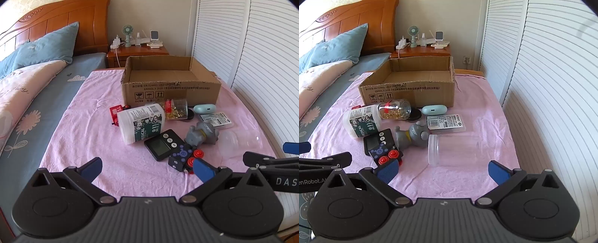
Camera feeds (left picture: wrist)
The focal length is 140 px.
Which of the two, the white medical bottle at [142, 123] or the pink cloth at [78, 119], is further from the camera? The pink cloth is further.
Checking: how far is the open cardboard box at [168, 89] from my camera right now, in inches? The open cardboard box at [168, 89] sits about 12.2 in away.
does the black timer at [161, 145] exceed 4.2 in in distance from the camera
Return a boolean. true
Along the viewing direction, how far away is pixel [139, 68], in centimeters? That's 50.0 cm.
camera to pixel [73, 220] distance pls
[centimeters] Its depth is about 4.1 cm.
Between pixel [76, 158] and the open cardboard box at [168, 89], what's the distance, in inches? Looks like 9.7 in.
